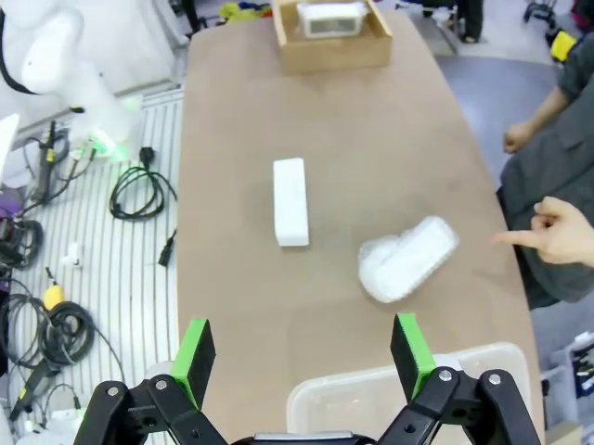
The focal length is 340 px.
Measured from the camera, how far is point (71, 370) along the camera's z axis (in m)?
0.61

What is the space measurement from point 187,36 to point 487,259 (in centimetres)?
238.9

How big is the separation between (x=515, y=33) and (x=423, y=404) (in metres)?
3.20

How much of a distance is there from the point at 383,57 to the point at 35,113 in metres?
2.39

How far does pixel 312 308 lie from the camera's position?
518 millimetres

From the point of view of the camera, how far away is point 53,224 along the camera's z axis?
760mm

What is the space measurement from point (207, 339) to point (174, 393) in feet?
0.13

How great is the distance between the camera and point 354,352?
1.602 ft

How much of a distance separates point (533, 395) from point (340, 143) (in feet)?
1.91

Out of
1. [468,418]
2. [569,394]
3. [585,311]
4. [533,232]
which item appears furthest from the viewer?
[585,311]

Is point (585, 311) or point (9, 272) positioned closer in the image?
point (9, 272)

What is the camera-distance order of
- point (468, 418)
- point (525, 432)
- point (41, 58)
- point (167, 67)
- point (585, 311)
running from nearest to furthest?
point (525, 432)
point (468, 418)
point (41, 58)
point (585, 311)
point (167, 67)

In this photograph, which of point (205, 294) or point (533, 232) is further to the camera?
point (205, 294)

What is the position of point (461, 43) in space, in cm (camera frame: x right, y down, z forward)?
(120.3, -136.8, 201.6)

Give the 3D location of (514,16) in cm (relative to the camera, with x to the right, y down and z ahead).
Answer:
(200.4, -197.2, 220.5)

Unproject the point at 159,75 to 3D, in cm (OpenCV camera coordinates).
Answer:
(-85.9, -95.9, 183.9)

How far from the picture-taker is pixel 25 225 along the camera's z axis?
2.416 ft

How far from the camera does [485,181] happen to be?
1.897 feet

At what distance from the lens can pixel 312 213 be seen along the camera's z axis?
1.890ft

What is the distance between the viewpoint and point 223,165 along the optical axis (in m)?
0.62

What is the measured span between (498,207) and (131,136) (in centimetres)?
89.6

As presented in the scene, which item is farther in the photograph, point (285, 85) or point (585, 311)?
point (585, 311)

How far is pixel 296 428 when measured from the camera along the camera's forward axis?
36.7 cm
